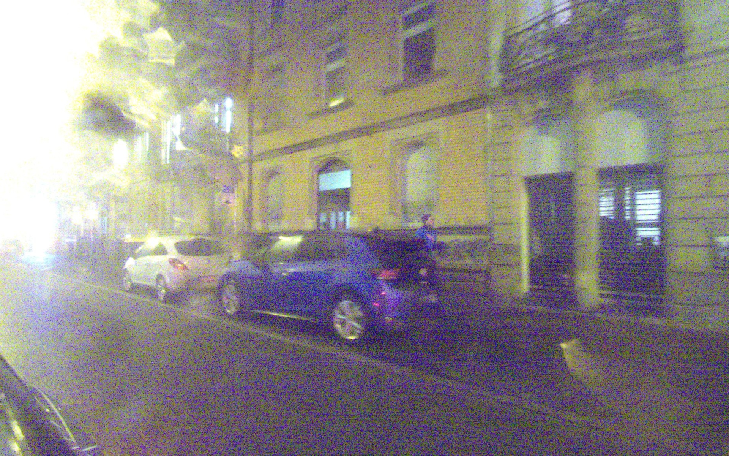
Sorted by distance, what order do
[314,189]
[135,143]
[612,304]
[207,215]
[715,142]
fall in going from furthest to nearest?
[135,143], [207,215], [314,189], [612,304], [715,142]

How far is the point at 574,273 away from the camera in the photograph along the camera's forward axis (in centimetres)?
729

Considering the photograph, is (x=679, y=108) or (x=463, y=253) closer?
(x=679, y=108)

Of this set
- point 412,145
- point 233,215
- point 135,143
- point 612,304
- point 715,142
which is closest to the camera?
point 715,142

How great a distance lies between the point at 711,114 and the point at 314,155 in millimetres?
8665

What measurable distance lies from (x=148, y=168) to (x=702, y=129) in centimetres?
1984

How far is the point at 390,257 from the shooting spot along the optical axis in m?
4.97

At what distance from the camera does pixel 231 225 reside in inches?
548

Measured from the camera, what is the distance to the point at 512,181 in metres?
7.38

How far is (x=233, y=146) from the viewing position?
14053 mm

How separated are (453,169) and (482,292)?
2.61 m

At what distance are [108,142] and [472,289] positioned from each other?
84.9 feet

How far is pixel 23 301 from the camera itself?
9.25 meters

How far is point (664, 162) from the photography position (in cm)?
625

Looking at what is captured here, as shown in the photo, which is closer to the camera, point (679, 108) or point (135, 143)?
point (679, 108)

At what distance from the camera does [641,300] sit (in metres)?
6.61

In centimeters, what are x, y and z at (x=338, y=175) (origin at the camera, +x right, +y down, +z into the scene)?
(-64, -159, 1218)

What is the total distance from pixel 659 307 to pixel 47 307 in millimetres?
12086

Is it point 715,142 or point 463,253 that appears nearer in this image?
point 715,142

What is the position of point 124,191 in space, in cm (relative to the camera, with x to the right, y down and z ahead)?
(-1389, -202, 2242)

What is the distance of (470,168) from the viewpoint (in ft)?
26.3

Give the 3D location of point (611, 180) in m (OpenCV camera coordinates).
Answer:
(4.62, -0.82, 6.91)

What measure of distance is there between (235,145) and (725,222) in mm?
13363
